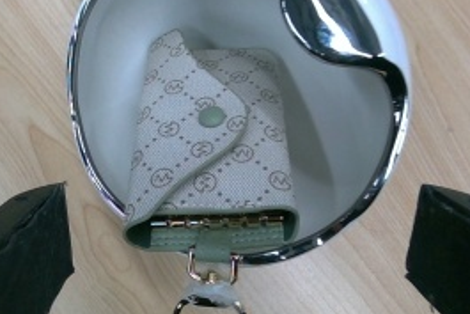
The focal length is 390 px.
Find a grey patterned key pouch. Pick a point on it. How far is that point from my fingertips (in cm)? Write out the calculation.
Where the fingertips would meet: pixel (235, 197), depth ≈ 11.2 cm
Grey patterned key pouch: pixel (210, 203), depth ≈ 13.6 cm
Ahead = object depth − fingertip depth = 13.6 − 11.2 = 2.4 cm
Right of the fingertips ≈ -0.7 cm
Down from the fingertips ≈ 0.3 cm
Straight-line distance = √(ahead² + right² + down²) = √(2.4² + (-0.7)² + 0.3²) = 2.5 cm
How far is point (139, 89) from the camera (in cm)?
19.2
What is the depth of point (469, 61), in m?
0.25
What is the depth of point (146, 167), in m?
0.14
